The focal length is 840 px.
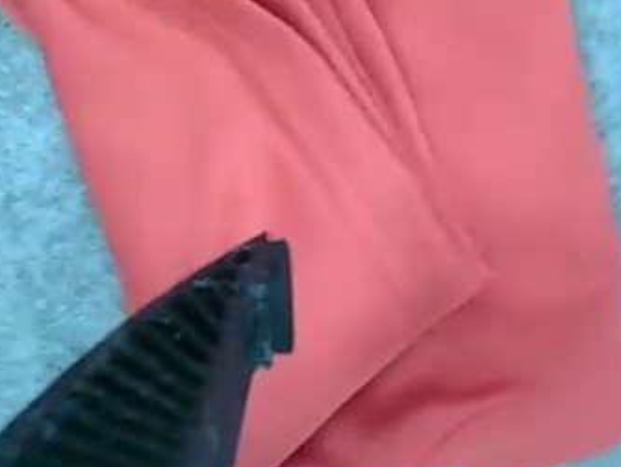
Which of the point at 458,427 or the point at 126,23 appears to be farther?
the point at 458,427

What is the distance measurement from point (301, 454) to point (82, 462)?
0.164 meters

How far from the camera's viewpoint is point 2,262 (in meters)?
0.214

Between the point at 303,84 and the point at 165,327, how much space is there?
3.68 inches

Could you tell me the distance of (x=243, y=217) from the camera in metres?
0.207

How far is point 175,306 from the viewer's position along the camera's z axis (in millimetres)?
115

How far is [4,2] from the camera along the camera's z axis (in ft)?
0.591

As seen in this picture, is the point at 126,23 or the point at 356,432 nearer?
the point at 126,23

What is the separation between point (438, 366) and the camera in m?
0.234

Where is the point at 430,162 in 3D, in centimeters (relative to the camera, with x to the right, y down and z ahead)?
(2.9, -1.7, 20.2)

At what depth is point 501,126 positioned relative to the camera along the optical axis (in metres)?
0.200

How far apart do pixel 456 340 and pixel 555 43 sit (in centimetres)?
8.4

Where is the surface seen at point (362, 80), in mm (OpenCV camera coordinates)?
(12, -35, 191)

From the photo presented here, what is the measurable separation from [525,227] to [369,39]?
6.3cm

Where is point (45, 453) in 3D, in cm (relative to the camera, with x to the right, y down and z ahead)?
(-2.7, 2.2, 9.1)

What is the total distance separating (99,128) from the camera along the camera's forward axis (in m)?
0.196

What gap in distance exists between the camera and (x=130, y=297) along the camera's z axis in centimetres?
21.8

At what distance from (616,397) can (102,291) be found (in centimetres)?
14.3

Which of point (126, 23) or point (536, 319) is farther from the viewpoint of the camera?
point (536, 319)

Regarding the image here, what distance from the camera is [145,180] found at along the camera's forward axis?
0.203m

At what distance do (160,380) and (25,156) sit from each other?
0.113m
